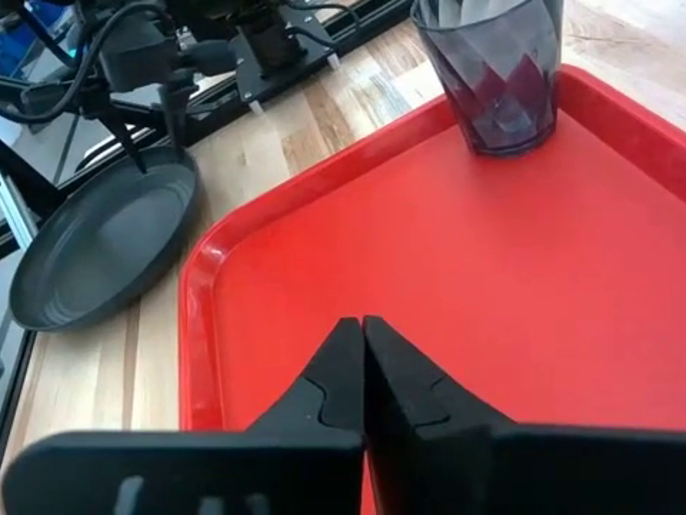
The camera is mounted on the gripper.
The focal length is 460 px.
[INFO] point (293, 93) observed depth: 55.3cm
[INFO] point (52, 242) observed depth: 53.0cm
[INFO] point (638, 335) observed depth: 23.8cm
